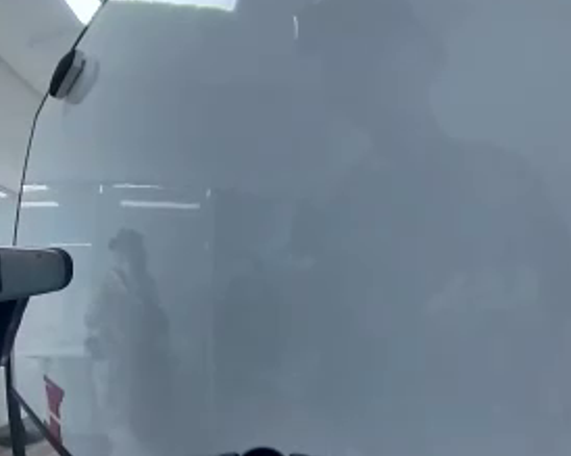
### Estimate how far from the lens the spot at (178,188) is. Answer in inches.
9.4 in.

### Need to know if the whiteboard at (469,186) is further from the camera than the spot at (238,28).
Nope.

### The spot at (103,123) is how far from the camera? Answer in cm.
38.6 cm.

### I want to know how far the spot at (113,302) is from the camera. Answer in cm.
28.0 cm.

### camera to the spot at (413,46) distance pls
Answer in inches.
5.7 in.

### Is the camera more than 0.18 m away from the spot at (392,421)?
Nope.

